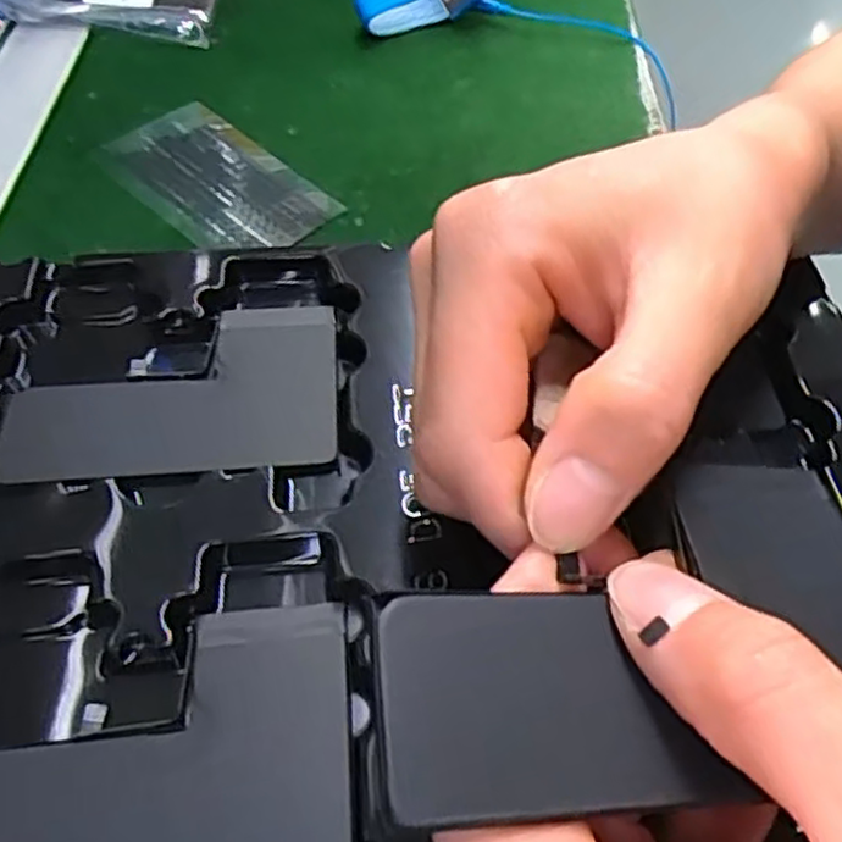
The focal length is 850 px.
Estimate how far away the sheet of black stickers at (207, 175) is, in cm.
37.9
